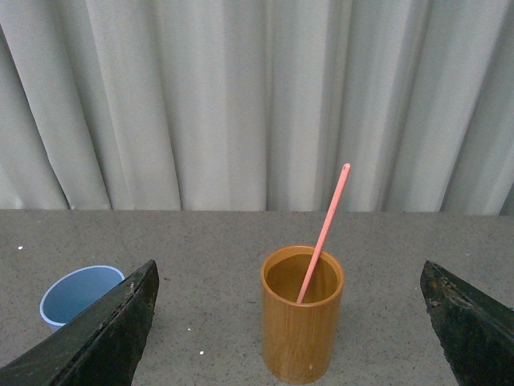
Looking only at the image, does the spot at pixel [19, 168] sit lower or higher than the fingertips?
higher

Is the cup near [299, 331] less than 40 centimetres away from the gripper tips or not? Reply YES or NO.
YES

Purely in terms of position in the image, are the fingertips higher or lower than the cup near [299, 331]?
higher

